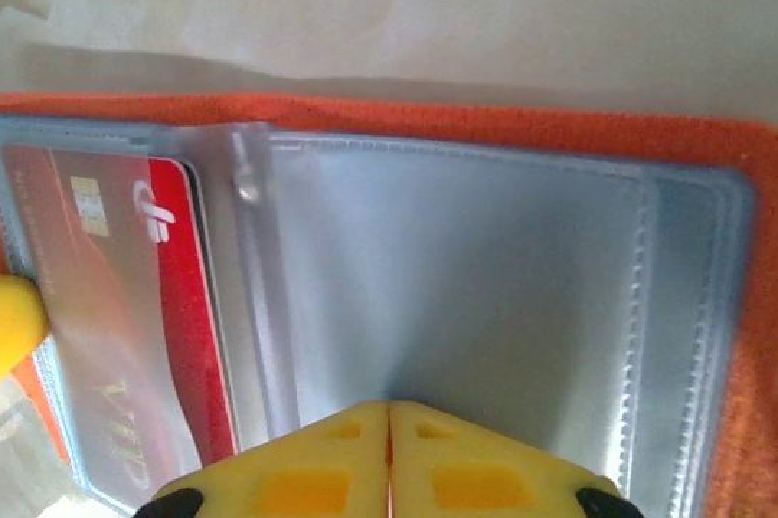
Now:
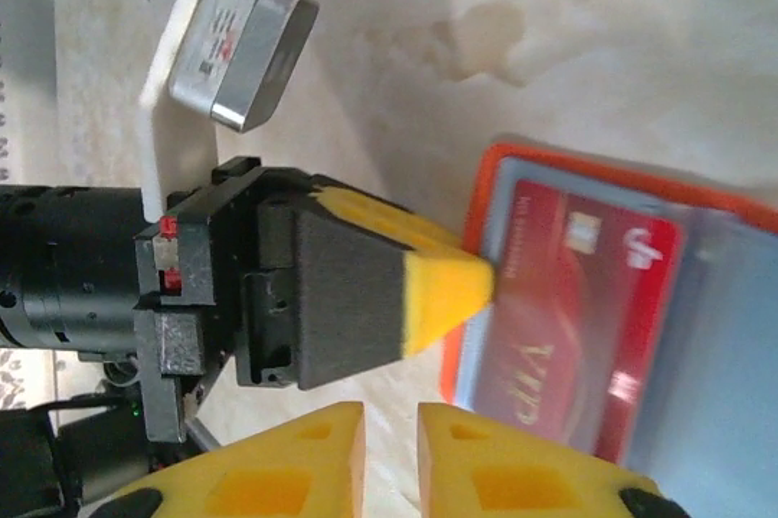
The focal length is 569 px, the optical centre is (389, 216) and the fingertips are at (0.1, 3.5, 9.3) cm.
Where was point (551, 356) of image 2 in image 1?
[128, 392]
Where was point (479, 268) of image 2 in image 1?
[2, 293]
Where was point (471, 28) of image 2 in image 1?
out of view
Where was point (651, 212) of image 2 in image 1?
[144, 150]
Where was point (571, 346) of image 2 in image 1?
[139, 373]
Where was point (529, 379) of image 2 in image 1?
[123, 429]
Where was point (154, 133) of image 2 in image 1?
out of view
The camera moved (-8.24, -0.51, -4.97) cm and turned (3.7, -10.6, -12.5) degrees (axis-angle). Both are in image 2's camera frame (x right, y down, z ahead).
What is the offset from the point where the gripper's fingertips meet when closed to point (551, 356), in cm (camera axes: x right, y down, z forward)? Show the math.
Same point in image 1: (128, 392)
Lens distortion: small
Without the rotation = (128, 392) rotated by (-3.7, 10.6, 12.5) degrees = (209, 372)
Disparity in x = 209 - 551 = -342 px
Pixels from centre = 209 - 389 = -180 px
Depth = (focal length × move right - pixels from centre × move ahead) / disparity = (569 × (-8.24) - (-180) × (-4.97)) / (-342) = (-4688.56 - 894.6) / (-342) = -5583.16 / (-342) = 16.3 cm
Right of the camera = (x - centre x) × depth / focal length = (551 - 389) × 16.3 / 569 = 4.6 cm
Down from the camera = (y - centre y) × depth / focal length = (356 - 216) × 16.3 / 569 = 4.0 cm
From the fingertips = (right, down, depth) - fingertips = (4.6, 4.0, 16.3) - (0.1, 3.5, 9.3) = (4.5, 0.5, 7.0) cm
Between the fingers? no
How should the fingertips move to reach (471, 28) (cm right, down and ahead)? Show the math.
Same point in image 1: out of view, so can't triangulate
Depth ≈ 19.4 cm
Right of the camera = (x - centre x) × depth / focal length = (471 - 389) × 19.4 / 569 = 2.8 cm
Down from the camera = (y - centre y) × depth / focal length = (28 - 216) × 19.4 / 569 = -6.4 cm
From the fingertips = (right, down, depth) - fingertips = (2.8, -6.4, 19.4) - (0.1, 3.5, 9.3) = (2.7, -9.9, 10.1) cm
Between the fingers? no
